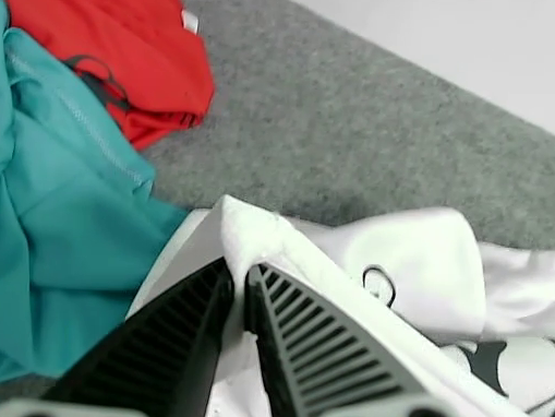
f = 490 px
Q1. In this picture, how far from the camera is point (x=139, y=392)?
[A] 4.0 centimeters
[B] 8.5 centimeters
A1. [B] 8.5 centimeters

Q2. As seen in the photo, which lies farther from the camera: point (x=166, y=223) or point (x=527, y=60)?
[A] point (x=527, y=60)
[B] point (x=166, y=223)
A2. [A] point (x=527, y=60)

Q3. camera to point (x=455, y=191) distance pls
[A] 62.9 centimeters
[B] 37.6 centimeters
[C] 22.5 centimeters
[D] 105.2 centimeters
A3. [B] 37.6 centimeters

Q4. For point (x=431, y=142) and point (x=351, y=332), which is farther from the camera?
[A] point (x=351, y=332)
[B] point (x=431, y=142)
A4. [B] point (x=431, y=142)

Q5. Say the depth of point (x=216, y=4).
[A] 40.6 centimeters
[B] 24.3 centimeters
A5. [A] 40.6 centimeters

